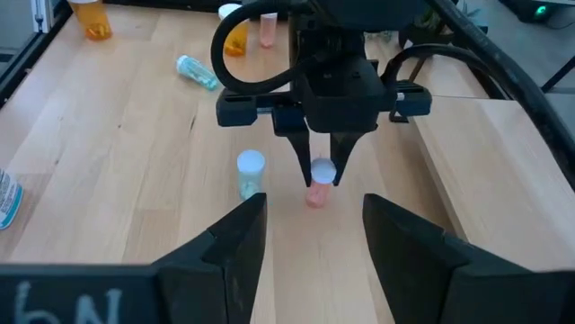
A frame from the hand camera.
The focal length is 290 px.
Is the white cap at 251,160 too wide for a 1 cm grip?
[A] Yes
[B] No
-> A
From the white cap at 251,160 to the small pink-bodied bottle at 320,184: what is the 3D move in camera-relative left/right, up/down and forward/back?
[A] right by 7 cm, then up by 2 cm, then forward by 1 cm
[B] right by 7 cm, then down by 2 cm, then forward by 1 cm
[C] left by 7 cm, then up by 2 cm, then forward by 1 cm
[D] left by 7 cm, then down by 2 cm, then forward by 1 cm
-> B
